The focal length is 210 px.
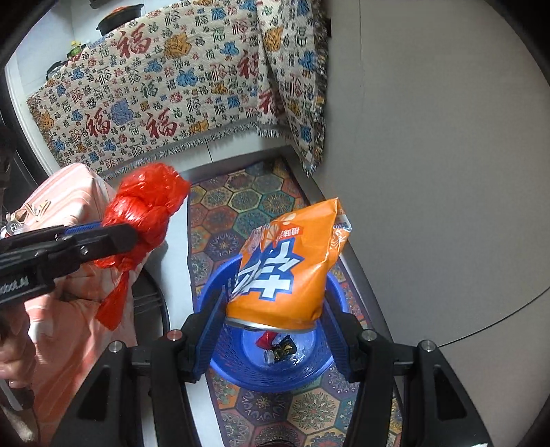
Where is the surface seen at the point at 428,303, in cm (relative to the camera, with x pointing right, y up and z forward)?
(25.0, -10.4, 25.4)

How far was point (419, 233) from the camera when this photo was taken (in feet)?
0.859

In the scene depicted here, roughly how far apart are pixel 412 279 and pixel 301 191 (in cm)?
60.0

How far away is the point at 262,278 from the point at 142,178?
0.107 metres

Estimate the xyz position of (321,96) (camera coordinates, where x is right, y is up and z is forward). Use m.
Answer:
(0.119, 0.336, 0.408)

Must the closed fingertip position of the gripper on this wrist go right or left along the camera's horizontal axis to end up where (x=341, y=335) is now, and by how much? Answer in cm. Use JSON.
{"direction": "right", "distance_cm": 2.8}

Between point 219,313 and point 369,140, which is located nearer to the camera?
point 219,313

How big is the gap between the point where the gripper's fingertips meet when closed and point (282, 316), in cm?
3.7

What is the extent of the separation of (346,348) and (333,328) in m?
0.018

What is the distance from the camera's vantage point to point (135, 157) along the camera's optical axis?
2.231 ft

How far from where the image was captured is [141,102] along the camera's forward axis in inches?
20.39

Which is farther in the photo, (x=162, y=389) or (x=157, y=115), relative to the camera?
(x=157, y=115)

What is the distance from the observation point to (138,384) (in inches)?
2.24

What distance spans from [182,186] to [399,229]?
13.01 inches

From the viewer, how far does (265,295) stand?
0.323ft

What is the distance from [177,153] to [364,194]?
722 mm

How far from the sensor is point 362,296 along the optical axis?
1.714 feet

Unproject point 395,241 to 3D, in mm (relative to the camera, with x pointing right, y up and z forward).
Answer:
(222, -6, 331)

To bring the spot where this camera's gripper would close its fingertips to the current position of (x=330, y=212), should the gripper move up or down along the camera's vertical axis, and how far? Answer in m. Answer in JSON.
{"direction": "up", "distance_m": 0.050}

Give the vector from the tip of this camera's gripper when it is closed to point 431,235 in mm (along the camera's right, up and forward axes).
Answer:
(224, 40, 105)

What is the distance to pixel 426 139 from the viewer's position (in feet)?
0.635

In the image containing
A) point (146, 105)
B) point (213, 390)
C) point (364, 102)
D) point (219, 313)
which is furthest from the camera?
point (146, 105)

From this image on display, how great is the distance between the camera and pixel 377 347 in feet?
0.210

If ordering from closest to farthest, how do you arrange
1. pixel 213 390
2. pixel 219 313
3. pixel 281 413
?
pixel 219 313 → pixel 281 413 → pixel 213 390

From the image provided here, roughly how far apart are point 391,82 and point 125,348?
384 mm

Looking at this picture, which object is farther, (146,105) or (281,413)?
(146,105)

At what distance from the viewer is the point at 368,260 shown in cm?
45.0
